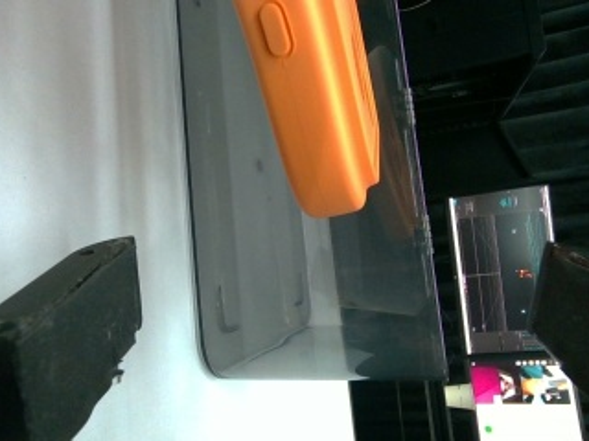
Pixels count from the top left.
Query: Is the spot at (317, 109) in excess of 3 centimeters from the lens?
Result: Yes.
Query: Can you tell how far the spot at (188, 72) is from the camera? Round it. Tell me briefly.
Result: The spot at (188, 72) sits about 19 centimeters away.
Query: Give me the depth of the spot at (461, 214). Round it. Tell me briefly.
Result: Close to 152 centimeters.
